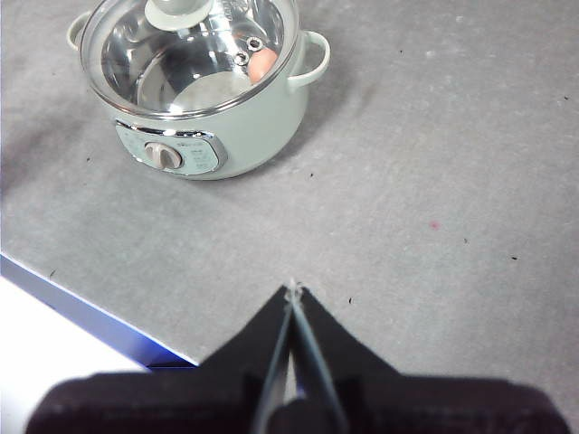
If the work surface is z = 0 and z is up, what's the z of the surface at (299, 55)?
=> 119 millimeters
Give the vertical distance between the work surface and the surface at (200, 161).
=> 74 millimeters
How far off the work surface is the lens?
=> 441 millimeters
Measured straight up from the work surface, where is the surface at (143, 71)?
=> 66 millimeters
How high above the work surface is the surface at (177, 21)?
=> 164 millimeters
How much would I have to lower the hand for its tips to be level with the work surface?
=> 309 millimeters
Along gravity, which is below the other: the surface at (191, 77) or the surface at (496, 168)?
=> the surface at (496, 168)
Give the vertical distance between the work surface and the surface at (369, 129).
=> 0 millimeters
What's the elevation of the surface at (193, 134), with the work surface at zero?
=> 112 millimeters
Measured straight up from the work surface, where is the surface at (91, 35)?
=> 132 millimeters
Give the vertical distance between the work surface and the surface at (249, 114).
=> 113 millimeters
